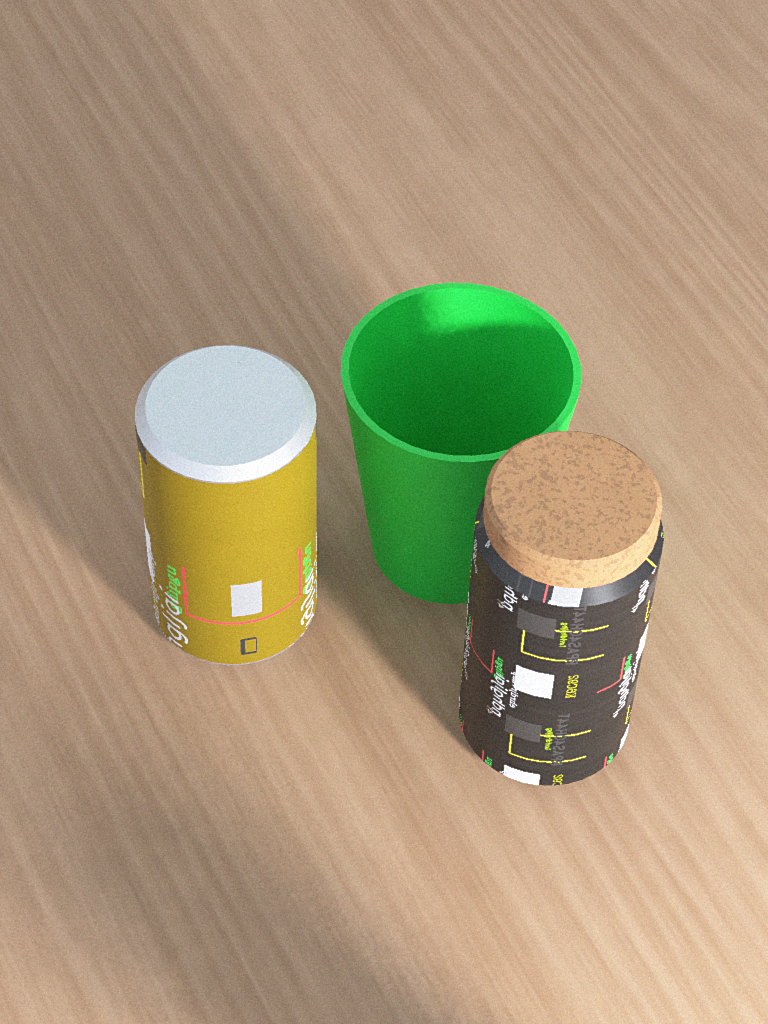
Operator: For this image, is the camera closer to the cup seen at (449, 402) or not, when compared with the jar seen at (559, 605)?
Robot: no
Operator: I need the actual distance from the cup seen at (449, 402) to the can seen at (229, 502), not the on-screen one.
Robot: 5.6 inches
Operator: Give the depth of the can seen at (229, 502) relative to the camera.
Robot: 32.4 inches
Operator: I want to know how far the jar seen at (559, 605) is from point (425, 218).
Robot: 13.2 inches
